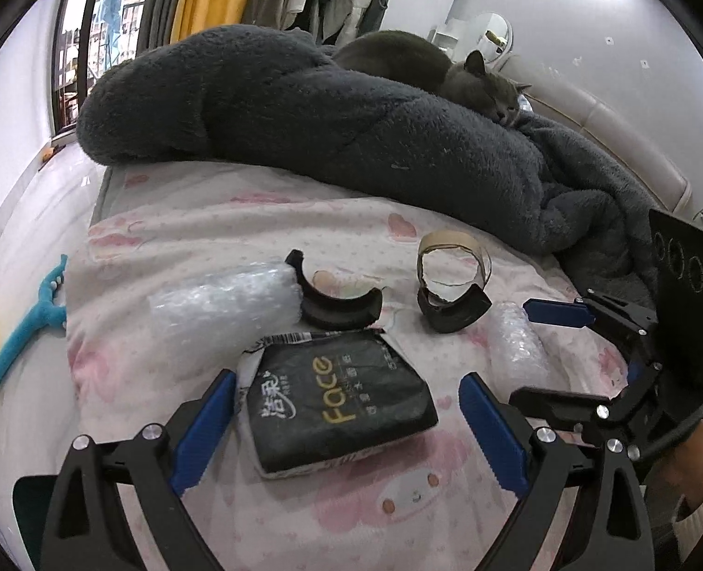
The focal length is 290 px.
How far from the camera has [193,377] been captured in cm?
10.3

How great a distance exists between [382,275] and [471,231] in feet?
0.48

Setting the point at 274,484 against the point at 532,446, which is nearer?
the point at 532,446

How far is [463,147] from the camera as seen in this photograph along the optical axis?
234 millimetres

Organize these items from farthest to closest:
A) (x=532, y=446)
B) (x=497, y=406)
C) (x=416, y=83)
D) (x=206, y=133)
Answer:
(x=416, y=83) → (x=206, y=133) → (x=497, y=406) → (x=532, y=446)

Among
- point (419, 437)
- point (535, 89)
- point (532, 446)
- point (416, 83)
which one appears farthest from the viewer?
point (535, 89)

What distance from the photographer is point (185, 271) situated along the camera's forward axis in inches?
5.31

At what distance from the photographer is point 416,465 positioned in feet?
0.33

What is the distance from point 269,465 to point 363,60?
0.46 m

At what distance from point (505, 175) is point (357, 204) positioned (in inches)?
6.38

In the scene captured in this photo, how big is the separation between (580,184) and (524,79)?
5.780 ft

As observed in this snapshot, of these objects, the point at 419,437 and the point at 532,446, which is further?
the point at 419,437

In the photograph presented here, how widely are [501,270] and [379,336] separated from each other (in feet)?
0.59

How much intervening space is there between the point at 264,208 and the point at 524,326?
18.4 centimetres

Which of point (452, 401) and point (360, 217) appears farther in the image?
point (360, 217)

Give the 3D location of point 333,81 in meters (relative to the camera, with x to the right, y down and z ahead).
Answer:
(-0.016, -0.190, 0.216)

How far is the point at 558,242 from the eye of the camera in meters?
0.28

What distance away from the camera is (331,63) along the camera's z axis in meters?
0.25

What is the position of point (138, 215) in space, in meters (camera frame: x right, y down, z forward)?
(-0.146, -0.049, 0.152)

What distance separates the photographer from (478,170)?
0.788 ft

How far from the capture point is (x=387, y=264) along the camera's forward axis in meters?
0.20

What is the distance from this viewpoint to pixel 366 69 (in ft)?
1.04

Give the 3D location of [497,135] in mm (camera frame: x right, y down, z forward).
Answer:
(160, -166, 253)
